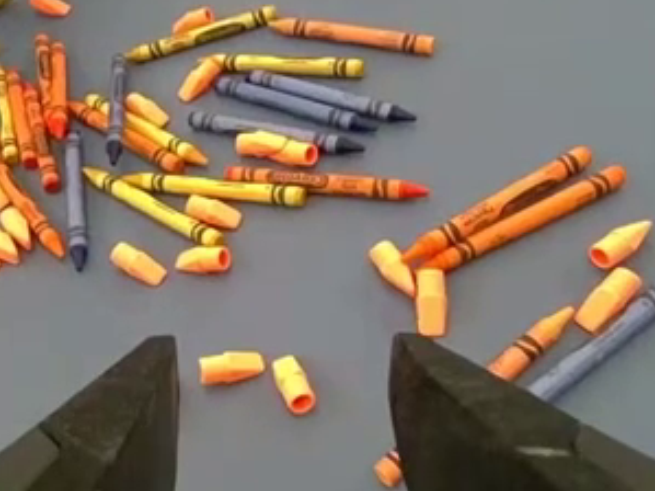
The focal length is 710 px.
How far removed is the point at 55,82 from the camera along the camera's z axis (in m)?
0.384

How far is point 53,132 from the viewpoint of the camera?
0.364 meters

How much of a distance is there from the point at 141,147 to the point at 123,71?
67 millimetres

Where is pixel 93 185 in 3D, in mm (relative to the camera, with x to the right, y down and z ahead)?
(-118, -30, 346)

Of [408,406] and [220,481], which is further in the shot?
[220,481]

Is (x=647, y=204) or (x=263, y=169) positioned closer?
(x=647, y=204)

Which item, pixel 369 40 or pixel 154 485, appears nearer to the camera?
pixel 154 485

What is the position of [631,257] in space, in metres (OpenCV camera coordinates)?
(0.112, 0.005, 0.286)

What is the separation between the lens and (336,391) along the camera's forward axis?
0.267 metres

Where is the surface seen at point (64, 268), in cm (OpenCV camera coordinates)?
(-12.2, 1.1, 31.8)

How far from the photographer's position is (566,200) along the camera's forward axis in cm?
29.7

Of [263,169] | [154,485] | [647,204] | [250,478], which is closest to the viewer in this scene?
[154,485]

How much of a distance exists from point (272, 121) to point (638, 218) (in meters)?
0.167

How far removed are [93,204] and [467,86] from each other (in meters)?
0.189

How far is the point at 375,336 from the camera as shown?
27.8cm

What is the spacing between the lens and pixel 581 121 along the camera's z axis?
1.079 feet

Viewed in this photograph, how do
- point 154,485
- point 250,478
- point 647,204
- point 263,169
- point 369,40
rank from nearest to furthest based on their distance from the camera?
point 154,485 → point 250,478 → point 647,204 → point 263,169 → point 369,40

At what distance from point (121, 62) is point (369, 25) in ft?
0.453

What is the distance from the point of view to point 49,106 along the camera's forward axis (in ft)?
1.229

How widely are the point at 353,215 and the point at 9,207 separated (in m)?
0.172

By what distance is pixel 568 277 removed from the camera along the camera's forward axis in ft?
0.930

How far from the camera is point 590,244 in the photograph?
291 mm

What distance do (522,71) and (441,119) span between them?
47 millimetres
